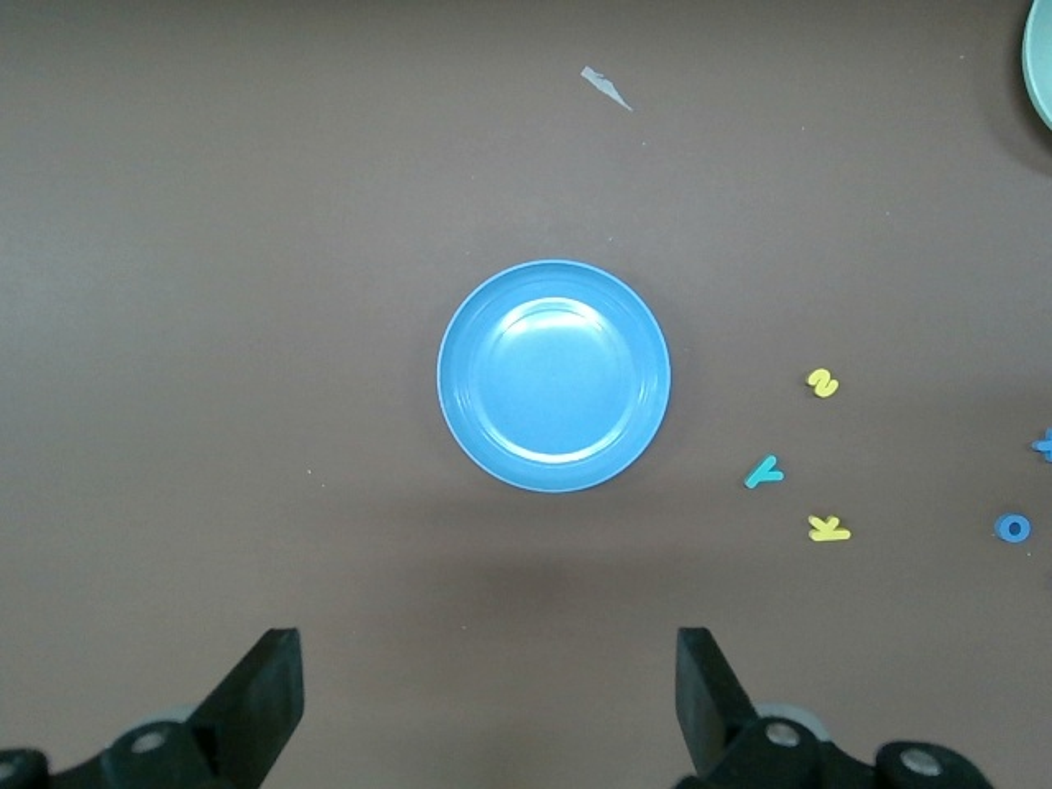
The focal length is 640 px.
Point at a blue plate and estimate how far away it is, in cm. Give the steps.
Pixel: (553, 354)
Opposite edges: (502, 272), (605, 478)
Size in pixels = √((605 − 502)² + (478 − 272)²) = 230 px
Physical size ≈ 19.6 cm
Distance = focal length × physical size / size in pixels = 640 × 19.6 / 230 = 54.5 cm
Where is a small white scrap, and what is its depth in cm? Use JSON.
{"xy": [600, 83], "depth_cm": 54.5}
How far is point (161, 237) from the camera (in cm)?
57.6
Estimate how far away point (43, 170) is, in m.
0.578
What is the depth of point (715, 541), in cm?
56.9
